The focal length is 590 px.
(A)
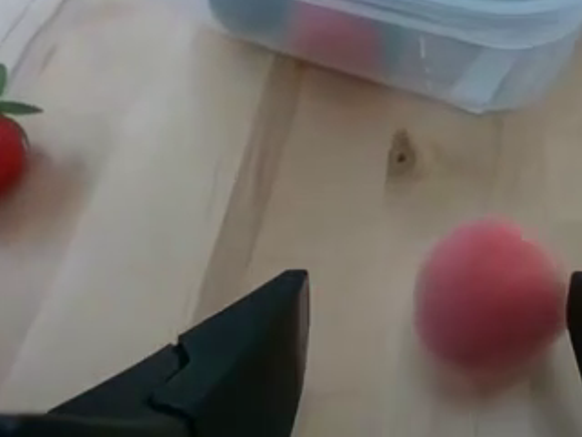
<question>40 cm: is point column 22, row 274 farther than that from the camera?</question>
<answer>No</answer>
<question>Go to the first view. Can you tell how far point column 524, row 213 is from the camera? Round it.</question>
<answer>15 cm</answer>
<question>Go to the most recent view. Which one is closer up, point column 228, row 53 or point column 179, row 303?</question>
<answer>Point column 179, row 303</answer>
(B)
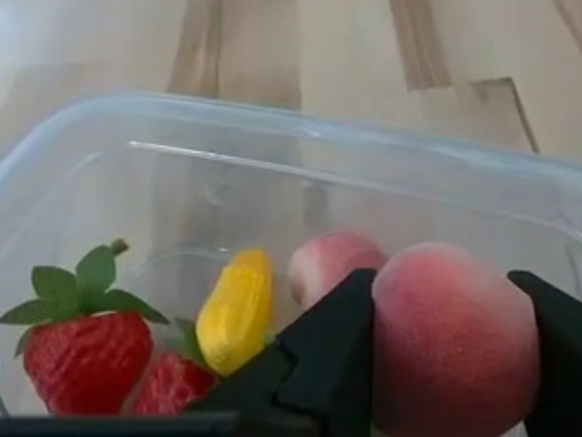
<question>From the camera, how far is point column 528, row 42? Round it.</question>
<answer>27 cm</answer>
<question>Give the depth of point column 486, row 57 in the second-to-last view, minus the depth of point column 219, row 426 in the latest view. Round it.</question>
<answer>12 cm</answer>
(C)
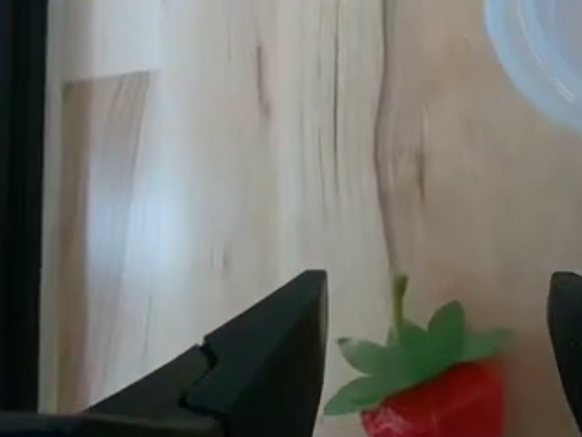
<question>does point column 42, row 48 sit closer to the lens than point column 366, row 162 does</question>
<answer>No</answer>
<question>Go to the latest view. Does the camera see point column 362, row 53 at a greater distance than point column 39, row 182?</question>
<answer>No</answer>
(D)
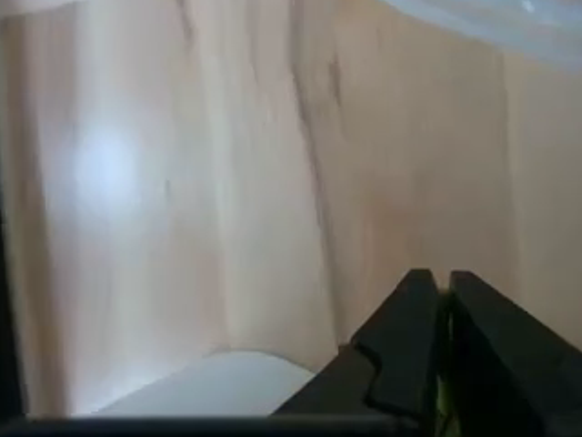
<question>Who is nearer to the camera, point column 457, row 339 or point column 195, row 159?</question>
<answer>Point column 457, row 339</answer>
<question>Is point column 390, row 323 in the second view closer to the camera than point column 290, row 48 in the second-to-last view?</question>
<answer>Yes</answer>
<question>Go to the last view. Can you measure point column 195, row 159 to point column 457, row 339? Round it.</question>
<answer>11 cm</answer>
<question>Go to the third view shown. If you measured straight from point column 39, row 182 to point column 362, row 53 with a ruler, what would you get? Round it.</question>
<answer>14 cm</answer>
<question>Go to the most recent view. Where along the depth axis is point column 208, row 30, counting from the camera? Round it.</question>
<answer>17 cm</answer>
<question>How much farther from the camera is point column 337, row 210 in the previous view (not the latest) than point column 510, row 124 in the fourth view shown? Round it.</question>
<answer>5 cm</answer>
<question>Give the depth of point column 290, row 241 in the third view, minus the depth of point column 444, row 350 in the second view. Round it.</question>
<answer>10 cm</answer>
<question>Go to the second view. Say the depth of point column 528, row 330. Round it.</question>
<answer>8 cm</answer>
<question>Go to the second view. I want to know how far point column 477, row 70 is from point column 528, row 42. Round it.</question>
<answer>3 cm</answer>
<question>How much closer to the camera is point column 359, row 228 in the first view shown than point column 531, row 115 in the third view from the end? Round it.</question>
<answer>8 cm</answer>
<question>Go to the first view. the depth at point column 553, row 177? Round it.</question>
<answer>15 cm</answer>
